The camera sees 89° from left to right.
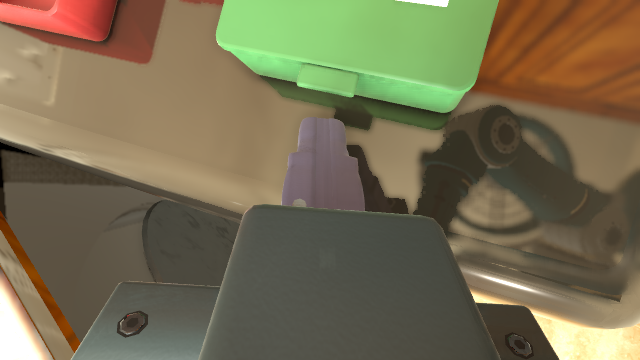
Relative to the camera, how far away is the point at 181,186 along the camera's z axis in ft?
0.757

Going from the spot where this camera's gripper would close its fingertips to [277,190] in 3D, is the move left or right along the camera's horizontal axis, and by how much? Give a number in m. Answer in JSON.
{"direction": "left", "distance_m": 0.028}

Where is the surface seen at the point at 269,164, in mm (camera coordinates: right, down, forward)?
(-33, -10, 214)

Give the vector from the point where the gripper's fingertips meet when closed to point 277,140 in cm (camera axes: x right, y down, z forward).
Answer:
(-2.8, -0.2, 4.6)

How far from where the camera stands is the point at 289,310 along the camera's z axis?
36 mm

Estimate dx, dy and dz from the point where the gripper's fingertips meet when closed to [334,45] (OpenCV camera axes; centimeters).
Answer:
(0.6, -4.1, -0.9)

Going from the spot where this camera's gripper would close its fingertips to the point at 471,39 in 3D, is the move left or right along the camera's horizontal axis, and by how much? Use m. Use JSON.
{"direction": "right", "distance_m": 0.065}

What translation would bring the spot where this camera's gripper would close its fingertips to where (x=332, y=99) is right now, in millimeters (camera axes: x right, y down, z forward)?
(7, -27, 39)

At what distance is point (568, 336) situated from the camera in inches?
40.68

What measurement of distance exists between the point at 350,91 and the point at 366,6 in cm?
4.0

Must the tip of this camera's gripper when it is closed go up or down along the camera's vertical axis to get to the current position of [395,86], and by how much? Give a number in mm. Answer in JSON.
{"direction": "up", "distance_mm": 22}

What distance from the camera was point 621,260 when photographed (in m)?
0.167

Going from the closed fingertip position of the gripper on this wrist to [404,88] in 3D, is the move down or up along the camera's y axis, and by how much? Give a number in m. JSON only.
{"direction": "up", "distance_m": 0.021}

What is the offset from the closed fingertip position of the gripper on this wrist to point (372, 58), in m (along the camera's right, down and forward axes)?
(0.024, -0.033, -0.014)

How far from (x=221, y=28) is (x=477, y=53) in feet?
0.413

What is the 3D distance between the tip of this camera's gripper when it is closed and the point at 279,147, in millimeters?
53

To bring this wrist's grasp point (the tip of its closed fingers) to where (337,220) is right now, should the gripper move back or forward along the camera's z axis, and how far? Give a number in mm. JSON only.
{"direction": "back", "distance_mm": 118}

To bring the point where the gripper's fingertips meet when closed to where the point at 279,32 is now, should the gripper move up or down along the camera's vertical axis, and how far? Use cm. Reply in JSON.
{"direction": "up", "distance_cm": 5.0}

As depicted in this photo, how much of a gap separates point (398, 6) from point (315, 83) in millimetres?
51

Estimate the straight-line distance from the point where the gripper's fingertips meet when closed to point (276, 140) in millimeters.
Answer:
54
